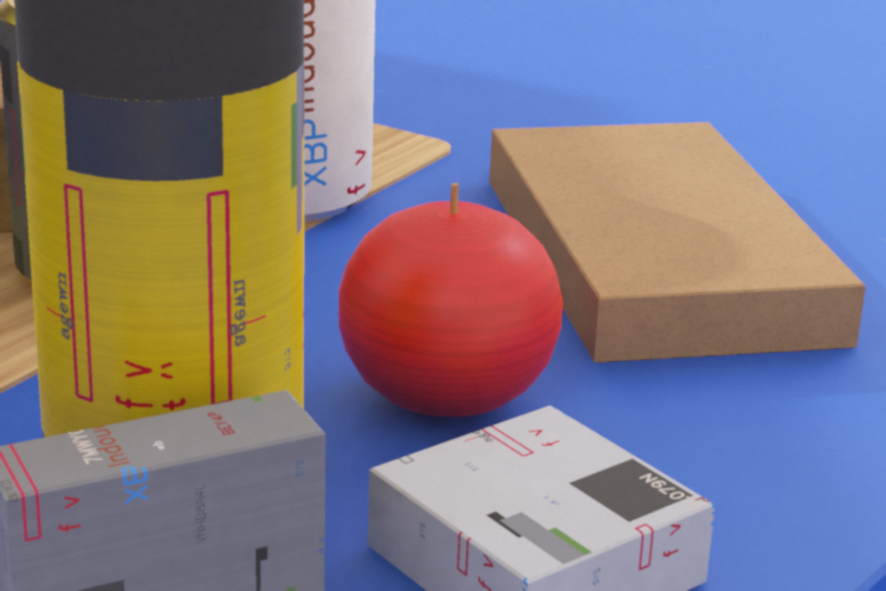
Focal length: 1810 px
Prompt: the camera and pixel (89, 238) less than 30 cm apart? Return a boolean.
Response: false

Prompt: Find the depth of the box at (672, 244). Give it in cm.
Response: 69.9 cm

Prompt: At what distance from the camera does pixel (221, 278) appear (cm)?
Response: 48.0 cm

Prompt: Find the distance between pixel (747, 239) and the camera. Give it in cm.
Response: 70.6 cm

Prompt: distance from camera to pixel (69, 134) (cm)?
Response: 46.3 cm

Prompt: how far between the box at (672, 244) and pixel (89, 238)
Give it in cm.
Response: 28.9 cm

